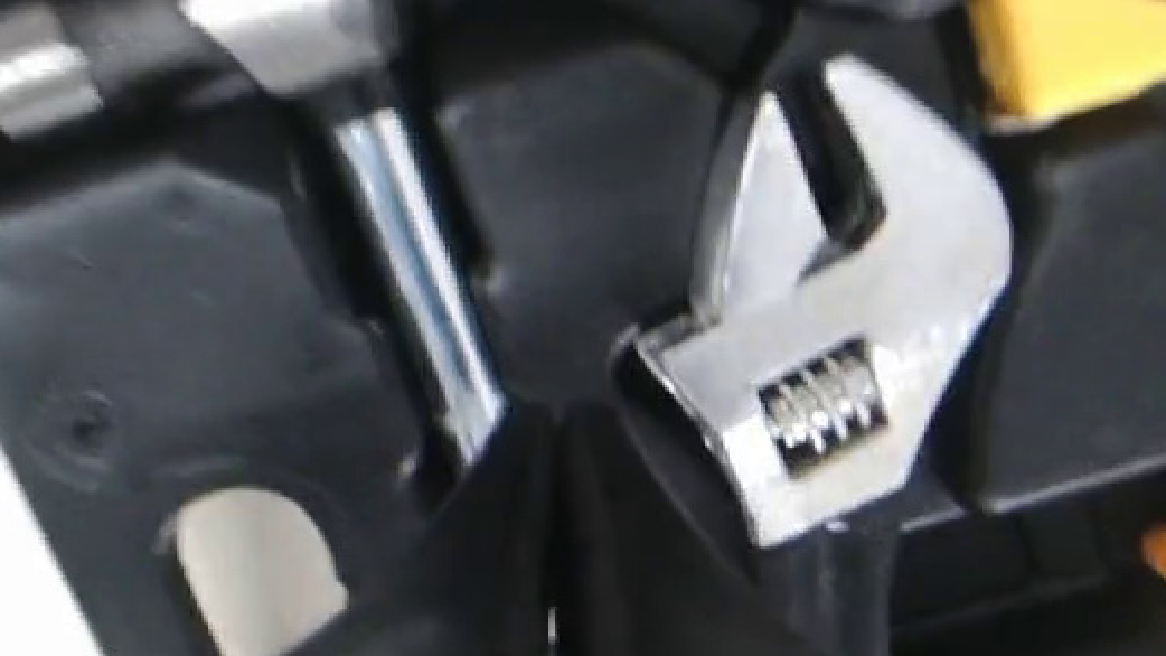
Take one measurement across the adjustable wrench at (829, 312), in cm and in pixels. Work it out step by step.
Real size ≈ 3.7 cm
Opposite edges: (699, 247), (953, 375)
Apparent size = √((953 - 699)² + (375 - 247)²) = 284 px
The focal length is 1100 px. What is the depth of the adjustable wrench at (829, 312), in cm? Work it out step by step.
Distance = focal length × real size / apparent size = 1100 × 3.7 / 284 = 14.3 cm
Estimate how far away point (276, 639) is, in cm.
16.3
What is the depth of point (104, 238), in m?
0.144
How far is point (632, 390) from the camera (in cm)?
15.2
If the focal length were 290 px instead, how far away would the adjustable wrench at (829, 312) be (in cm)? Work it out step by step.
Distance = focal length × real size / apparent size = 290 × 3.7 / 284 = 3.8 cm
